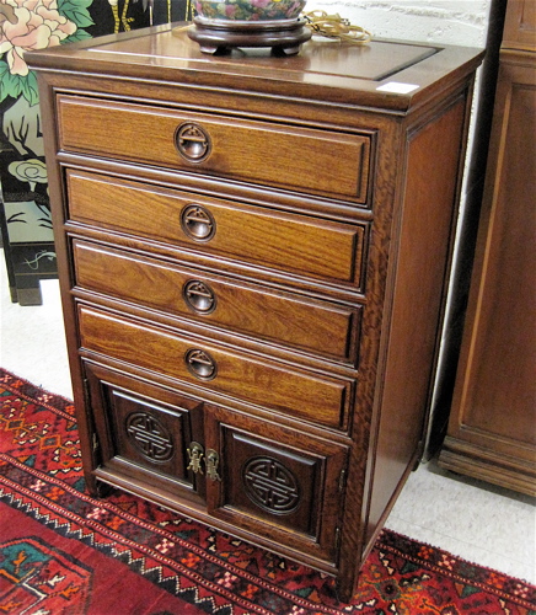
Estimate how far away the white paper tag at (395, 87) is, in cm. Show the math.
Edge pixels: (378, 86), (415, 90)
Actual size ≈ 5.0 cm
Size in the image = √((415 - 378)² + (90 - 86)²) = 37 px
Focal length ≈ 700 px
Depth = focal length × actual size / size in the image = 700 × 5.0 / 37 = 94.6 cm
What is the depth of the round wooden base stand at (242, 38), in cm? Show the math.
Edge pixels: (187, 34), (311, 37)
Actual size ≈ 19.6 cm
Size in the image = √((311 - 187)² + (37 - 34)²) = 124 px
Depth = focal length × actual size / size in the image = 700 × 19.6 / 124 = 110.6 cm
